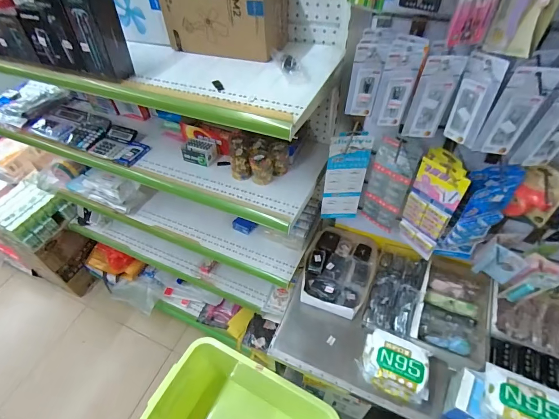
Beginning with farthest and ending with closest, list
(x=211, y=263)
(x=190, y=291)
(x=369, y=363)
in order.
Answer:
(x=190, y=291)
(x=211, y=263)
(x=369, y=363)

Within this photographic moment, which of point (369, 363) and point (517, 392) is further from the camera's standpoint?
point (369, 363)

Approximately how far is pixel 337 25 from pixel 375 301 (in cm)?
71.9

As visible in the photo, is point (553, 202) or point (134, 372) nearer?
point (553, 202)

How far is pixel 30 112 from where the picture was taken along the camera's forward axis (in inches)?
45.51

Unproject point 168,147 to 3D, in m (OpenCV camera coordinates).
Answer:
(-0.361, -0.201, 1.031)

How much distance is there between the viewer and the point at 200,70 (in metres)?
0.772

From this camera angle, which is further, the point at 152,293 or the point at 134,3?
the point at 152,293

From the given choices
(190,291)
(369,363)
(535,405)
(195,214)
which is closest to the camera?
(535,405)

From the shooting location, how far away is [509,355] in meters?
0.813

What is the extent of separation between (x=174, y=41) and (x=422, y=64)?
606mm

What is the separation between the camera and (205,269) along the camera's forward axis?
4.421 ft

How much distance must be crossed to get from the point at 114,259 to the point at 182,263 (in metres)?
0.544

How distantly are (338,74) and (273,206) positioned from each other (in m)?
0.348

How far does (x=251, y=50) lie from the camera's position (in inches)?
30.38

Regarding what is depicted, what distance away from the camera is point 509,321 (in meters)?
0.901

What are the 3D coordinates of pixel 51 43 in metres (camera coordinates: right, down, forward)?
(-0.543, -0.393, 0.743)

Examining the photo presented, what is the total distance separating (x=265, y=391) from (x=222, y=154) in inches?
34.60

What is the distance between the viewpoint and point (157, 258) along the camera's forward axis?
1502 millimetres

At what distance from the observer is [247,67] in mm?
785

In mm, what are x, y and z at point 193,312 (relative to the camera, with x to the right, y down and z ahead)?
(-451, 537, 1643)

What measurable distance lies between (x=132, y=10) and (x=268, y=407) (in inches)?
52.76

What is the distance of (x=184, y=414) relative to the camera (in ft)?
3.690
